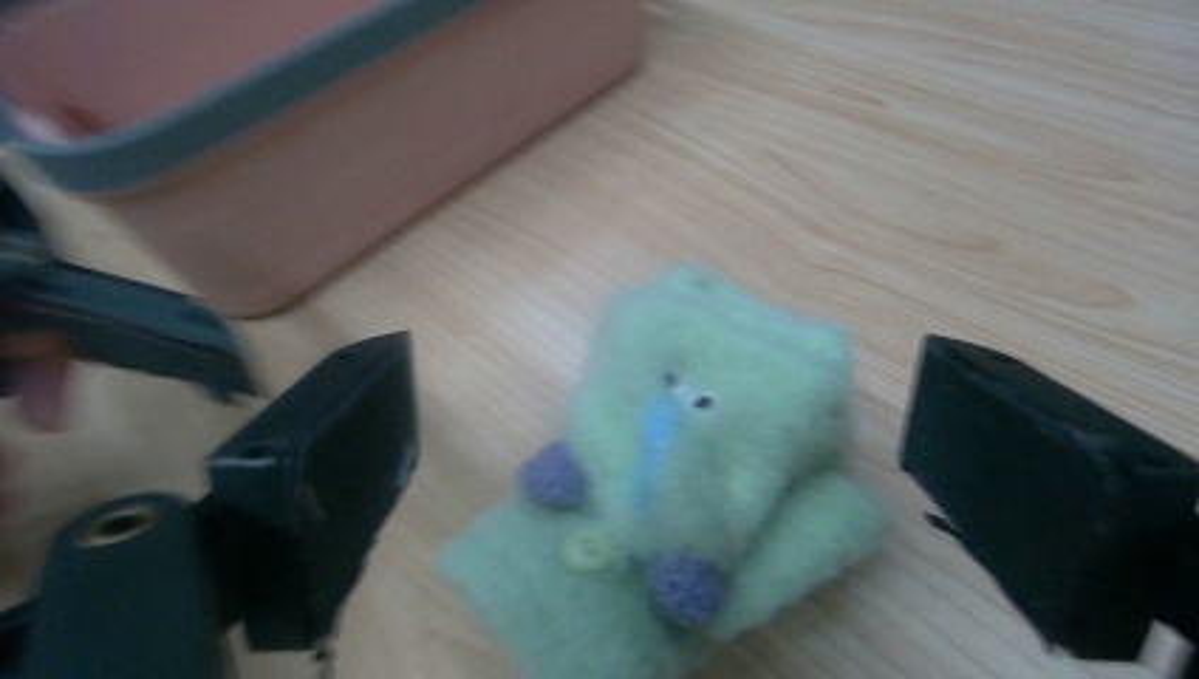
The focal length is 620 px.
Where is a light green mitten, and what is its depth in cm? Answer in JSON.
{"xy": [688, 513], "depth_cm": 13.6}
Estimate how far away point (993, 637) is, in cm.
14.9
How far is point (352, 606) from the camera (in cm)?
17.3
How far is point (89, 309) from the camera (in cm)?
11.6
